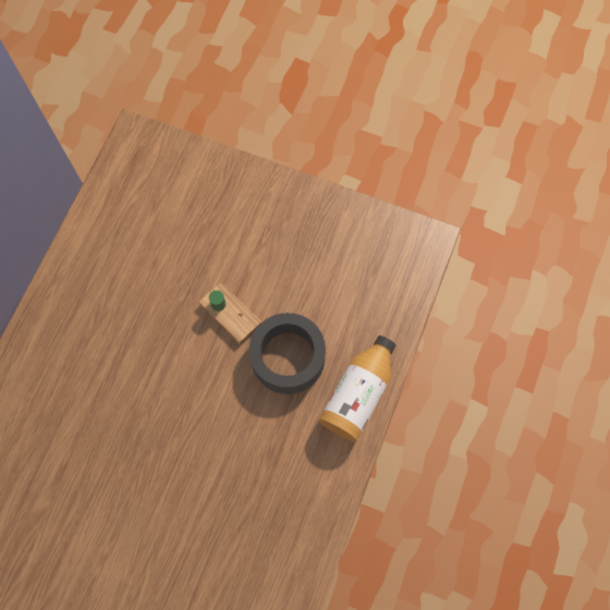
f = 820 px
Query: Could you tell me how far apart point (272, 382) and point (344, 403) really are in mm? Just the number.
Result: 105
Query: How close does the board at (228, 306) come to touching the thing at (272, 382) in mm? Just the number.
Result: 9
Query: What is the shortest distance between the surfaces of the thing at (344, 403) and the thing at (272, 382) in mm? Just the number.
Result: 32
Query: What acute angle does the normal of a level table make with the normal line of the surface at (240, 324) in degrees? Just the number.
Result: 1
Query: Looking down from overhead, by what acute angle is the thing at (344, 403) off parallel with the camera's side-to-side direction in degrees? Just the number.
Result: 61
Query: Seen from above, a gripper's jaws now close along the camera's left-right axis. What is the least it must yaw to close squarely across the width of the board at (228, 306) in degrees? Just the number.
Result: 44
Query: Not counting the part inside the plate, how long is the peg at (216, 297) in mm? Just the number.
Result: 32
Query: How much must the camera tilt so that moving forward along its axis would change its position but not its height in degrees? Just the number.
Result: 72
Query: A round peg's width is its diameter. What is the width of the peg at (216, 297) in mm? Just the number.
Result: 22
